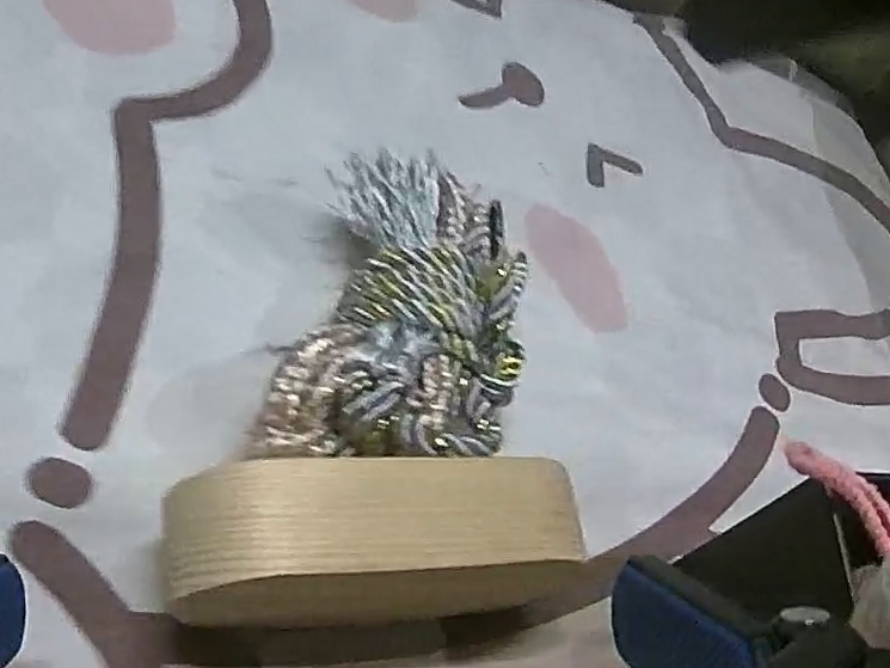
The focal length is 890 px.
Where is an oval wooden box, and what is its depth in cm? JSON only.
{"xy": [263, 543], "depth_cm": 16.0}
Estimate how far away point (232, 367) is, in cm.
22.1
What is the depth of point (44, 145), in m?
0.240
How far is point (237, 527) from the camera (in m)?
0.162
